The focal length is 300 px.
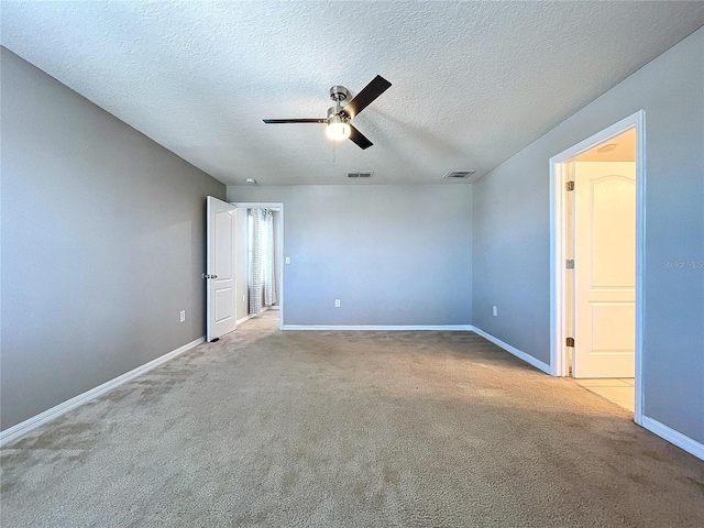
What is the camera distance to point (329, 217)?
185 inches

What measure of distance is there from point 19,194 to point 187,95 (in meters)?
1.20

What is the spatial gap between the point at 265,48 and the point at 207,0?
0.35m

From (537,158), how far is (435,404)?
2569mm

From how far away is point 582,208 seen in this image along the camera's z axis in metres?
2.68

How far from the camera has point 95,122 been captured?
2.32 m

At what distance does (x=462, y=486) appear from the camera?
4.50 feet

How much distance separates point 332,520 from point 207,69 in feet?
8.19

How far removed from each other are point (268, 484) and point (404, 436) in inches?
31.8

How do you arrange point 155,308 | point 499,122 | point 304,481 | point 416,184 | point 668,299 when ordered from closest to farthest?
point 304,481, point 668,299, point 499,122, point 155,308, point 416,184

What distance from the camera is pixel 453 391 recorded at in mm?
2438

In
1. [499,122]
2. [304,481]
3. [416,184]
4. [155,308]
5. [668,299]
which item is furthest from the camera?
[416,184]

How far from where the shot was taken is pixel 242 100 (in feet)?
7.23

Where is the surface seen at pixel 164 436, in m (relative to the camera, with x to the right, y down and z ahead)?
(-1.13, 1.04, 1.78)

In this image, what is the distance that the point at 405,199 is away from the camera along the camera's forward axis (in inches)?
185

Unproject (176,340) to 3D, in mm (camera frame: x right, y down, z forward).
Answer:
(-2031, 885, 3416)

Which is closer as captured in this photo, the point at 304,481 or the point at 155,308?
the point at 304,481

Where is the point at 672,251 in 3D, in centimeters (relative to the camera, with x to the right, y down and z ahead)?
(186, -7, 171)

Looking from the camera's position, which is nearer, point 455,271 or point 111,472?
point 111,472

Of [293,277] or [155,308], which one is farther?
[293,277]

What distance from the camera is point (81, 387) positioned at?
2213 mm

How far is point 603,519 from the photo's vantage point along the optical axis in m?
1.19

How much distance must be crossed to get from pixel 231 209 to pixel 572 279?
14.3ft
